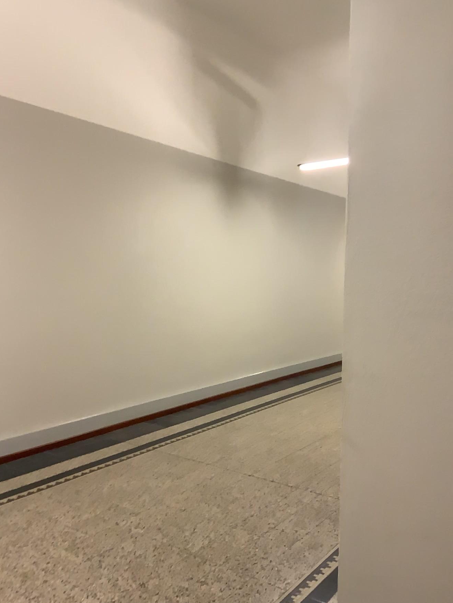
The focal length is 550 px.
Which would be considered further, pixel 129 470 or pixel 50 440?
pixel 50 440

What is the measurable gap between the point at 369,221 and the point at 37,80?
415cm

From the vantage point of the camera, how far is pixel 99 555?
297cm

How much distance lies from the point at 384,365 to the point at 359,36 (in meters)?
0.90

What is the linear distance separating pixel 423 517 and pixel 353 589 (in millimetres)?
325

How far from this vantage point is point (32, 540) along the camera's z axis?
3.13 meters

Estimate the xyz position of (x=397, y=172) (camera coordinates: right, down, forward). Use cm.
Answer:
(45, -34, 145)

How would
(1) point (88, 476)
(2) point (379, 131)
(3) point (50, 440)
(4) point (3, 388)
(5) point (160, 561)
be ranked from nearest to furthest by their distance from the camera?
(2) point (379, 131) < (5) point (160, 561) < (1) point (88, 476) < (4) point (3, 388) < (3) point (50, 440)

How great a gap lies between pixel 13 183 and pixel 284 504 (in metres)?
3.29

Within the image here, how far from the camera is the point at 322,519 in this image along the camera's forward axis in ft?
11.4

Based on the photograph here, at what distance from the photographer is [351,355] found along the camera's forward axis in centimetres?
153

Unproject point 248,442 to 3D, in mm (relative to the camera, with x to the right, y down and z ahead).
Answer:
(198, 1286, 4991)

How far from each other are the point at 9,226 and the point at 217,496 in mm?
2712

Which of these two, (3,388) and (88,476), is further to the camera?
(3,388)

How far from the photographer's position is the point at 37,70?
4.71 meters

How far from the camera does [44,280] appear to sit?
15.9ft

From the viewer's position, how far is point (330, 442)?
4.99 m

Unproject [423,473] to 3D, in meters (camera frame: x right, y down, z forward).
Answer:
(0.51, 0.45, 1.43)

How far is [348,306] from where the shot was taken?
1.55 m

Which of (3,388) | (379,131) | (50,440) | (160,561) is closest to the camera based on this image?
(379,131)

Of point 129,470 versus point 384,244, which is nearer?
point 384,244

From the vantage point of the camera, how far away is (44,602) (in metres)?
2.55

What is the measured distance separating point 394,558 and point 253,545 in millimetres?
1802
